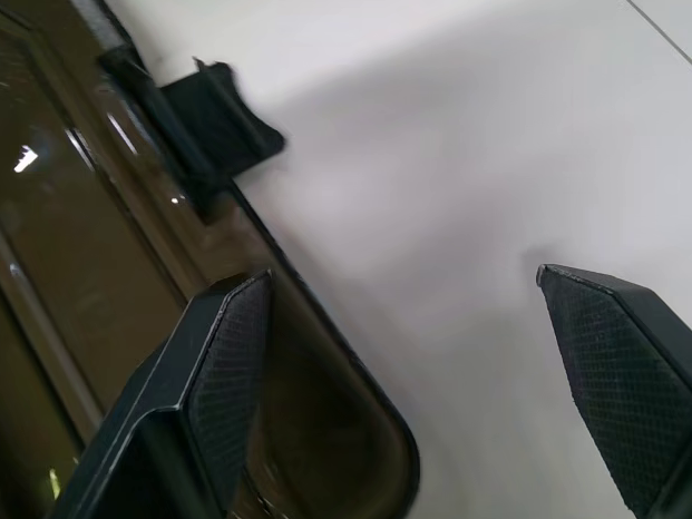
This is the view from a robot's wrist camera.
**Say the depth of pixel 547,237.**
11.8 cm

**Find the distance between pixel 324,214 and the camera.**
11.5 cm

**Next: pixel 139,142 or pixel 294,469, which is closer to the camera?**
pixel 294,469

**At what distance from the camera does pixel 129,60 appear?**
11.5 cm

**What distance separates pixel 76,165 from the camera?**
11.1 cm

**Camera-to-pixel 488,432 range?**
9.7 cm

